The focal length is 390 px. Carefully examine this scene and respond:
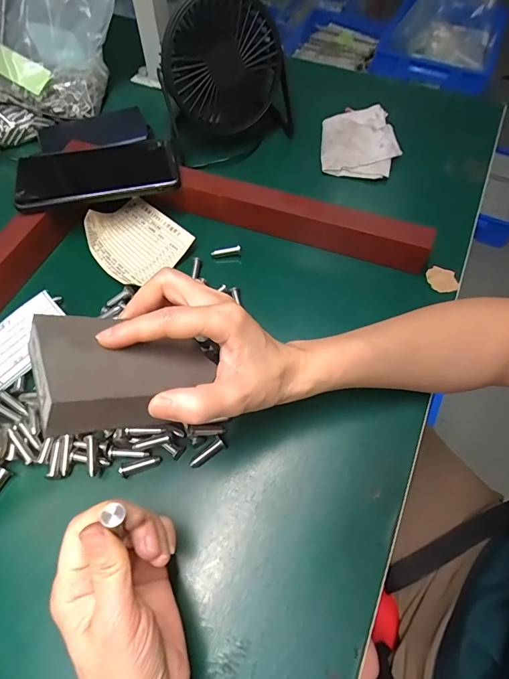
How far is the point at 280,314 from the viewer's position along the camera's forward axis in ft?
1.429

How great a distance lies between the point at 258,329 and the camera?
239mm

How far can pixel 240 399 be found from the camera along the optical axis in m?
0.222

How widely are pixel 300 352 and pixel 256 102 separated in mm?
333

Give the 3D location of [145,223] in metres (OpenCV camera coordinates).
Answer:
(-0.117, -0.124, 0.414)

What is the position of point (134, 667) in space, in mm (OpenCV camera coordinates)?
(-57, 155, 183)

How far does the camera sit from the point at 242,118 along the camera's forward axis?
17.36 inches

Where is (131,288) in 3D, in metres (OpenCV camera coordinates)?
(-0.117, -0.048, 0.366)

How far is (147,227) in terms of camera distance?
411 millimetres

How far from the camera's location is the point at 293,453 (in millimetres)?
304

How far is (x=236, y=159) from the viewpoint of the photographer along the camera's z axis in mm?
478

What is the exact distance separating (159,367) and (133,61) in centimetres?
51.6

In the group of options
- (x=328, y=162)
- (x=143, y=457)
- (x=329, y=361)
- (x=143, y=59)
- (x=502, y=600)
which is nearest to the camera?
(x=329, y=361)

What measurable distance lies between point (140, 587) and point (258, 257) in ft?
0.975

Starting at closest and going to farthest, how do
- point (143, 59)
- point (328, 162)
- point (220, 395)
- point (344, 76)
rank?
point (220, 395), point (328, 162), point (143, 59), point (344, 76)

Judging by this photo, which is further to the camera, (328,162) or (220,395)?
(328,162)

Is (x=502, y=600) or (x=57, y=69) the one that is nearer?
(x=502, y=600)

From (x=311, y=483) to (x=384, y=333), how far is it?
12.5cm

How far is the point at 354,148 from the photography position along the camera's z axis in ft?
1.483

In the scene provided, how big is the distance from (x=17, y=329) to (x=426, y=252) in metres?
0.365

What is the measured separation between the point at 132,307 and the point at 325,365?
134 mm

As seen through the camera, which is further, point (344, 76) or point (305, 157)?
point (344, 76)

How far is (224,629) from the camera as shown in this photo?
0.821ft
